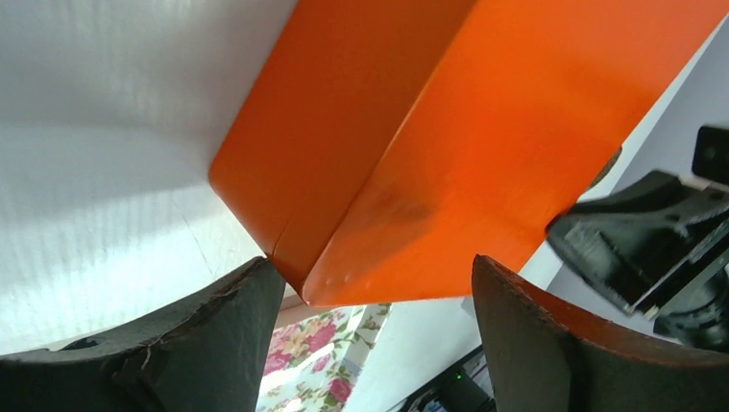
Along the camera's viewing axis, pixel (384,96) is 11 centimetres out.
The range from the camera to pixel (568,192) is 24 centimetres.
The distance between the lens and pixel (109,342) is 7 centimetres.
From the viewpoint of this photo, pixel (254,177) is 14 centimetres away.
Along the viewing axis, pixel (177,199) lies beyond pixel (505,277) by 5 centimetres.
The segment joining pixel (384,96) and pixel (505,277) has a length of 6 centimetres.
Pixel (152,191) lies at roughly 15 centimetres from the camera.
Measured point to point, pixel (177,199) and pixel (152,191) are 1 centimetre apart.
